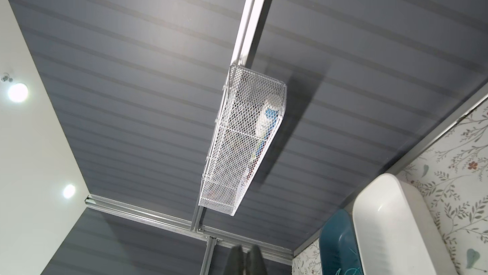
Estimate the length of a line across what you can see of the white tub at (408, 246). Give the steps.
Actual span ~ 16.7 cm
Edges: (363, 267), (439, 233)
Span in pixels = sqrt((439 - 363)**2 + (267 - 233)**2) = 83 px
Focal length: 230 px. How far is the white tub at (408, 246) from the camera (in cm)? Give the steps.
Depth = focal length * actual span / span in pixels = 230 * 16.7 / 83 = 46.3 cm
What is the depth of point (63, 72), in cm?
55.8
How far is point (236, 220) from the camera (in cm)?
94.5
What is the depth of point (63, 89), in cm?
59.7
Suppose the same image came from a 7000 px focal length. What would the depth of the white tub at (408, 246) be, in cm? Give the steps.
Depth = focal length * actual span / span in pixels = 7000 * 16.7 / 83 = 1408.4 cm
